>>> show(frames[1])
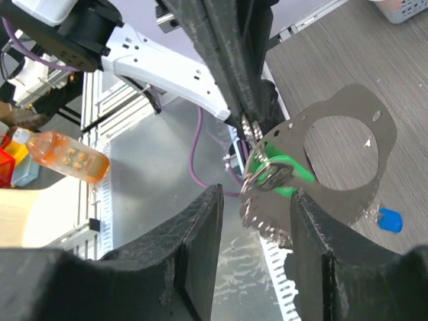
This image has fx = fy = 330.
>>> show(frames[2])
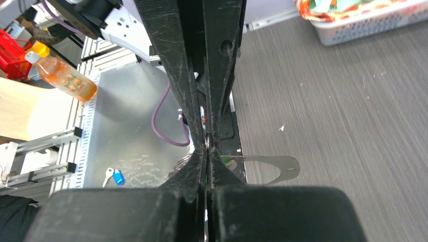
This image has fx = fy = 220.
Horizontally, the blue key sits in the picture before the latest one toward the right.
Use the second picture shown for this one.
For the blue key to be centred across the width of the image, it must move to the right.
